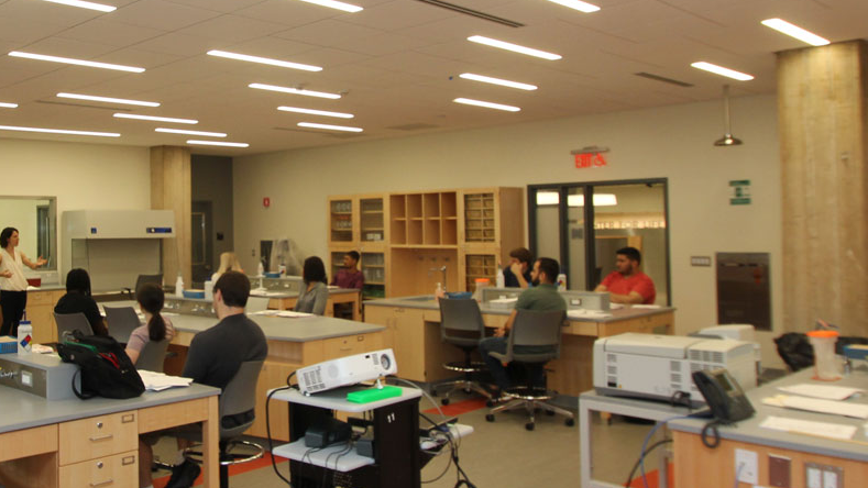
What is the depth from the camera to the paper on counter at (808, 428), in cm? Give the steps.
Opposite edges: (761, 422), (855, 433)
True size parallel to the image plane ≈ 33.0 cm
Size in the image = √((855 - 761)² + (433 - 422)²) = 95 px
Focal length ≈ 830 px
Distance = focal length × true size / size in the image = 830 × 33.0 / 95 = 288.3 cm
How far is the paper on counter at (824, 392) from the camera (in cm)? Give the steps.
Opposite edges: (779, 387), (855, 394)
True size parallel to the image plane ≈ 32.9 cm
Size in the image = √((855 - 779)² + (394 - 387)²) = 76 px
Distance = focal length × true size / size in the image = 830 × 32.9 / 76 = 359.3 cm
